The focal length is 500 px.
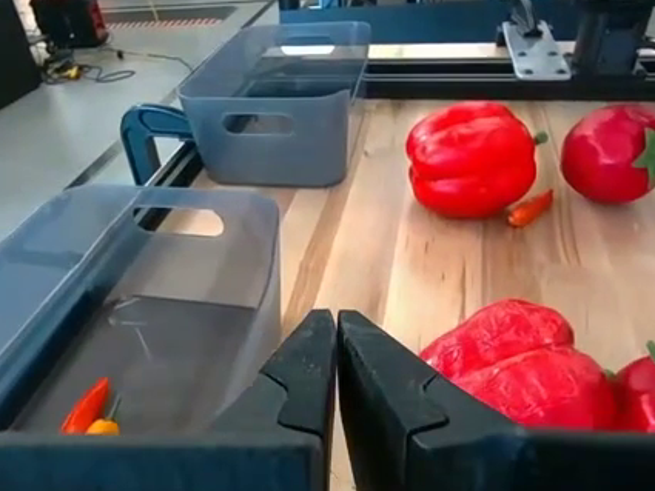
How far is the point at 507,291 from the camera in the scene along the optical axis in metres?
0.311

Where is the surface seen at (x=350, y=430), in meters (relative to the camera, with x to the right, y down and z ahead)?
(0.004, 0.032, 0.087)

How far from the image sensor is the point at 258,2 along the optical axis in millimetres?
4429

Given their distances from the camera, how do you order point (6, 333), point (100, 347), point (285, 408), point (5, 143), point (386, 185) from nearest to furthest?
point (285, 408) → point (6, 333) → point (100, 347) → point (386, 185) → point (5, 143)

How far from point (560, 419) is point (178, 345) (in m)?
0.200

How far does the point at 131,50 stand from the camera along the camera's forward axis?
3694 mm

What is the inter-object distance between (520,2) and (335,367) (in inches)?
26.96

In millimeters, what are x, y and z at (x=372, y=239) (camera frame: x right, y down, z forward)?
(31, -4, 359)

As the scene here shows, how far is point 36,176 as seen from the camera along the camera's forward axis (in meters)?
2.269

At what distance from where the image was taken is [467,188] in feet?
1.119

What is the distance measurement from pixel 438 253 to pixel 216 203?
0.155m

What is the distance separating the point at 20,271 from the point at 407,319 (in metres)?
0.217

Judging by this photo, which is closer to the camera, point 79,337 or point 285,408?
point 285,408

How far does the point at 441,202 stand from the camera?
352 mm

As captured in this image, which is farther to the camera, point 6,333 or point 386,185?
point 386,185

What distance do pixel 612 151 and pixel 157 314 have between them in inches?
12.39

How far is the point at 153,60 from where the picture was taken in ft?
11.342

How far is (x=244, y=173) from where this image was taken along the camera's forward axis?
1.363 feet

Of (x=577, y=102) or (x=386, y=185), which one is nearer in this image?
(x=386, y=185)

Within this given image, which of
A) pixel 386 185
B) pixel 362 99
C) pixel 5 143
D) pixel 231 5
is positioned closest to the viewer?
pixel 386 185

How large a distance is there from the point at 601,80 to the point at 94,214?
47.2cm

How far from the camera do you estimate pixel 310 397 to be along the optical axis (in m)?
0.066

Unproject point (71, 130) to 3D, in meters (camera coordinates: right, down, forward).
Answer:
(-1.414, -0.639, 2.658)
